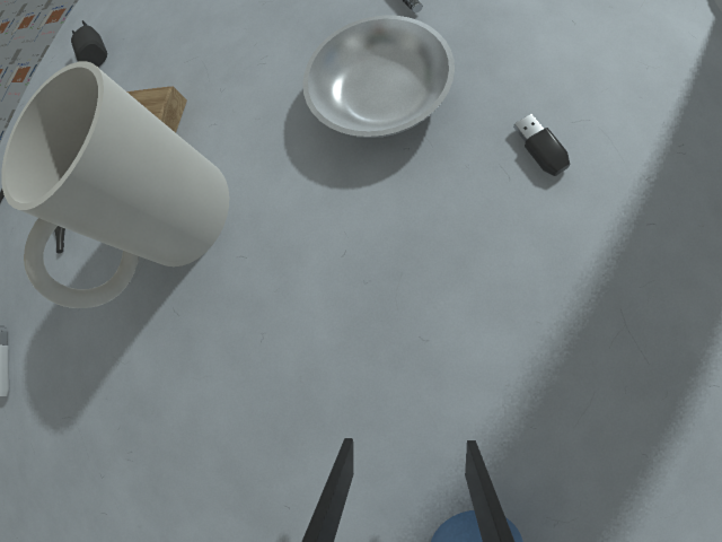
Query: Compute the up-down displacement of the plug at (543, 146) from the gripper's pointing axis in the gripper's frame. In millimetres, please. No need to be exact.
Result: up: 129 mm
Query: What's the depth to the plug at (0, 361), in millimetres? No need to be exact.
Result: 235 mm
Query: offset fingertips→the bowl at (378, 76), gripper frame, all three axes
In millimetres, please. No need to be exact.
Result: left: 19 mm; up: 179 mm; forward: 95 mm
